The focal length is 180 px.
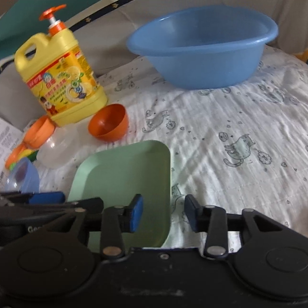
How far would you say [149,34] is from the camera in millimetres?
315

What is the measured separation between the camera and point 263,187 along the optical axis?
143 millimetres

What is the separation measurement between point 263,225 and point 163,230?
92mm

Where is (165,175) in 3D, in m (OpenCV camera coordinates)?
(0.011, 0.021, 0.174)

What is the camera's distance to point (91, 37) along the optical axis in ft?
1.254

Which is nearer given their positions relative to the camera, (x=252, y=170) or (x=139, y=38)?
(x=252, y=170)

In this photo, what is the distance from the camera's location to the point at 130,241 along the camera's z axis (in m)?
0.146

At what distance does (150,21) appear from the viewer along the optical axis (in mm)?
317

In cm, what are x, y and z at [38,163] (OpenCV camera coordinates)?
(-25.0, 1.9, 32.5)

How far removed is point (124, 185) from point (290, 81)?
0.300m

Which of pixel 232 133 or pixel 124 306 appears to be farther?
pixel 232 133

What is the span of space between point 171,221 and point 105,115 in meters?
0.204

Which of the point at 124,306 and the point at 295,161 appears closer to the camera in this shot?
the point at 124,306

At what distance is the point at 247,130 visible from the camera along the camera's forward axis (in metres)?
0.191

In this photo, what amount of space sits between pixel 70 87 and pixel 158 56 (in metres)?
0.199

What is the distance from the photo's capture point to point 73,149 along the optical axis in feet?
0.986

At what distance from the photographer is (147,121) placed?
271 millimetres

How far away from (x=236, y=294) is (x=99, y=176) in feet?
0.634

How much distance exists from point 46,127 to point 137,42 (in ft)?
0.936

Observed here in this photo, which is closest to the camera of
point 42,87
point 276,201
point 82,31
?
point 276,201

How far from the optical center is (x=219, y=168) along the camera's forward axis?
17.6 cm

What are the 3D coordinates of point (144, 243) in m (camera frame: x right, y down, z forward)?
(-0.009, 0.078, 0.141)

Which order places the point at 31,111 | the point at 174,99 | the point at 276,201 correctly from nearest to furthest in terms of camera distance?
the point at 276,201 → the point at 174,99 → the point at 31,111
